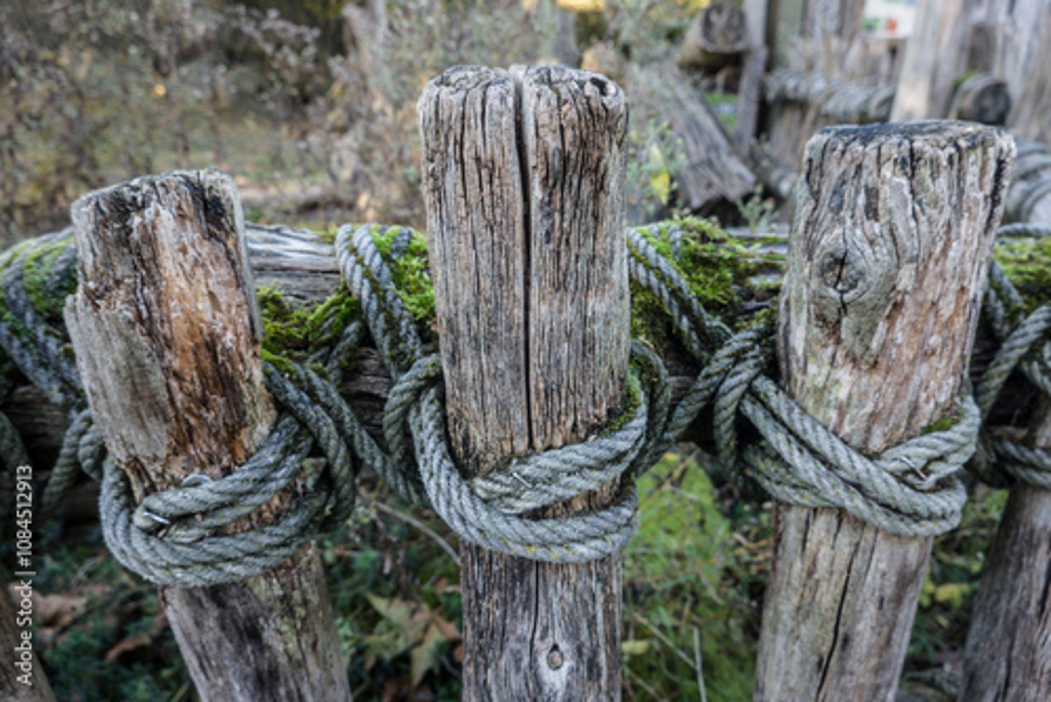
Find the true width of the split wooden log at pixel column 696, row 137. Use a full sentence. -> The estimated width of the split wooden log at pixel column 696, row 137 is 121mm.
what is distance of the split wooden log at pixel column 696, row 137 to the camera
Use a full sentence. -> The distance between the lens and the split wooden log at pixel column 696, row 137 is 1629mm.
